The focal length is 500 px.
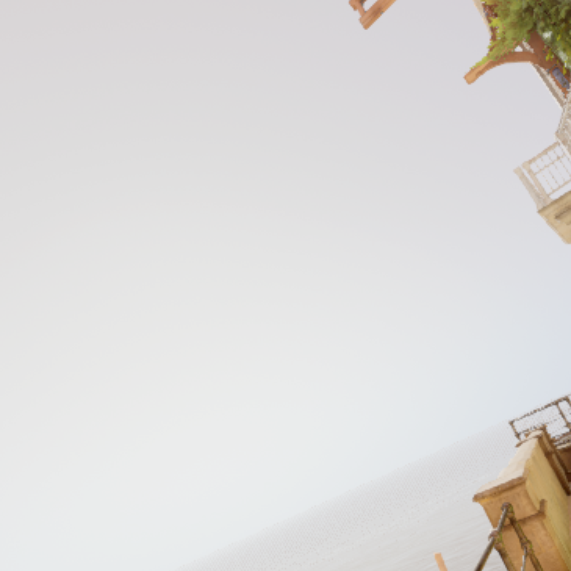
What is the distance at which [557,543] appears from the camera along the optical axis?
425 cm

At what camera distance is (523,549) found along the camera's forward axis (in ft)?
13.4

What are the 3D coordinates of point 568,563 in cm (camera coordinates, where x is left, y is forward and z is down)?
(-269, 419, 264)

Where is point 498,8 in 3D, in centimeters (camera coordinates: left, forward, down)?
(-494, 1160, -619)

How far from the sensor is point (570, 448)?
10.7 metres

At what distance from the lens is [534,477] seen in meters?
5.87

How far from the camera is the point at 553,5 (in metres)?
10.3

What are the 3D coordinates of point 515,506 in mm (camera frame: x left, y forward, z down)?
(-2201, 4329, 2109)

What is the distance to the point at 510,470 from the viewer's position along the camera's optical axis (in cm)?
544

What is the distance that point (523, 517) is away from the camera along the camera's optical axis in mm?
4278

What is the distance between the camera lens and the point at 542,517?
4.15m

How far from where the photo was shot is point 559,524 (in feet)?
18.5
